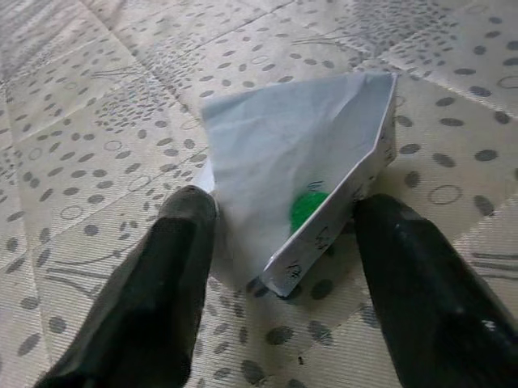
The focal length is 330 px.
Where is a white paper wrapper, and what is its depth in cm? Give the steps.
Pixel: (286, 141)
Endpoints: (295, 285), (297, 83)
Size in the image = sqrt((297 - 295)^2 + (285 - 83)^2) = 202 px
Physical size: about 6.9 cm
Depth = focal length * physical size / size in the image = 330 * 6.9 / 202 = 11.3 cm
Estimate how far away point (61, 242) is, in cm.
13.3
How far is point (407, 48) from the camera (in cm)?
16.8
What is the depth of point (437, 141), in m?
0.12
